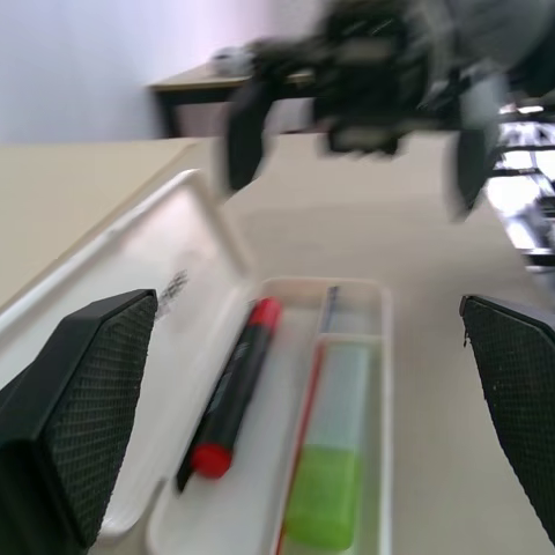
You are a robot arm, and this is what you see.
Q: How far is the short thick highlighter at (334, 458) to the slim red marker at (231, 390) in inches? Reply in plain English.
A: Around 2.8 inches.
Q: Which is the far one, the slim red marker at (231, 390) or the short thick highlighter at (334, 458)? Reply in plain English.
A: The slim red marker is the more distant one.
Q: In the real world, how wide is the slim red marker at (231, 390) in inches? Reply in plain English.
A: It measures about 0.9 inches.
